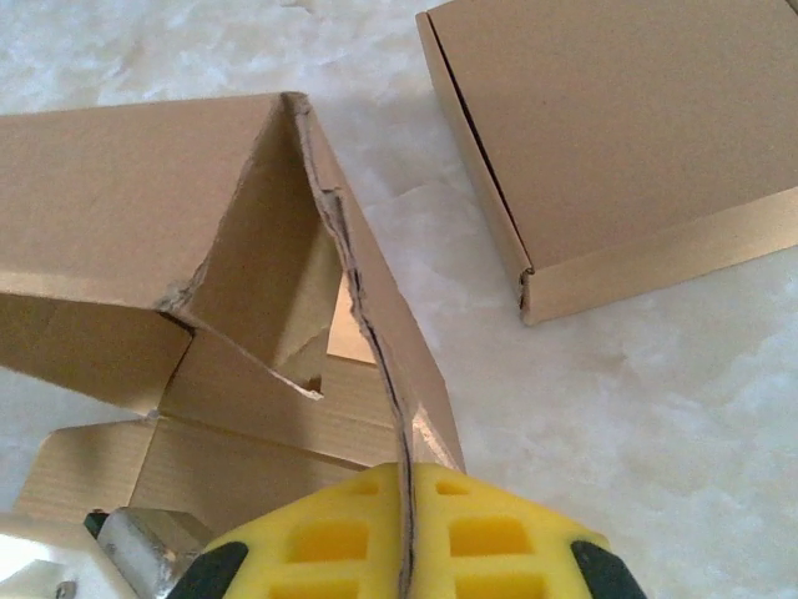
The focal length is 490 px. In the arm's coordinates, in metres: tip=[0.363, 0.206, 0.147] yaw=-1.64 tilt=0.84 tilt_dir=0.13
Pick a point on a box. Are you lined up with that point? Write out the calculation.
Box: pixel (625, 127)
Spot straight below the gripper: (468, 490)
Offset right in the image: about 0.078 m
Offset up in the image: about 0.141 m
Image right, in the arm's axes = (cos(yaw), sin(yaw)) = (cos(-1.64), sin(-1.64)) = (-0.069, -0.998)
Image up, in the arm's axes = (-sin(yaw), cos(yaw)) = (0.998, -0.069)
Move = offset right * image right + offset up * image up = 0.078 * (-0.069, -0.998) + 0.141 * (0.998, -0.069) = (0.135, -0.088) m
Target = tip + move = (0.363, 0.206) + (0.135, -0.088) = (0.498, 0.118) m
Distance to move = sqrt(0.135^2 + (-0.088)^2) = 0.161 m
Lined up (within 0.02 m)? 0.161 >= 0.02, so no
